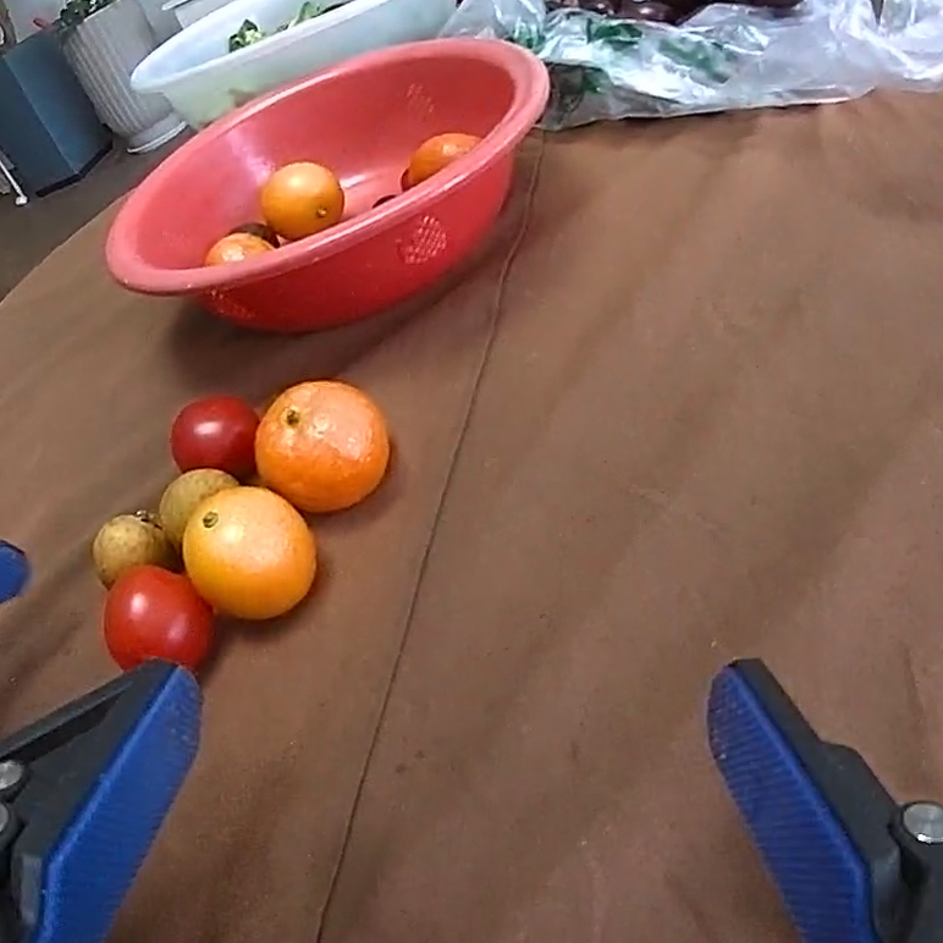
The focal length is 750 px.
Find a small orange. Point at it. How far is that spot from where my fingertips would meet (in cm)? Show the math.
Where the fingertips would meet: at (456, 674), depth ≈ 12.9 cm
Small orange: at (247, 544), depth ≈ 18.7 cm
Ahead = object depth − fingertip depth = 18.7 − 12.9 = 5.8 cm
Right of the fingertips ≈ -5.3 cm
Down from the fingertips ≈ -1.7 cm
Total distance = √(ahead² + right² + down²) = √(5.8² + (-5.3)² + (-1.7)²) = 8.0 cm
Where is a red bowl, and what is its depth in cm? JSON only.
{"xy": [362, 112], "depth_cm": 35.1}
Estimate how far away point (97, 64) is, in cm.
186.0
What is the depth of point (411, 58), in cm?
32.9
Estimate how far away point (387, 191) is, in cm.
34.6
